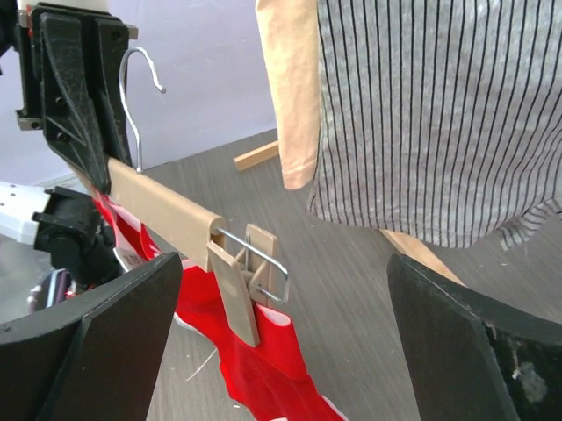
From the lens, point (169, 121) is about 80 cm away.
As the crow flies, point (35, 179) to point (164, 340) is 81 cm.
The z-distance from the camera to point (18, 275) is 63 cm.
Comparing how far point (35, 179) and point (83, 317) are from the camera, the nearer is point (83, 317).
Between point (55, 201) and point (193, 144), the one lying at greater depth is point (193, 144).
The distance between the lens and point (164, 340) is 13 cm.
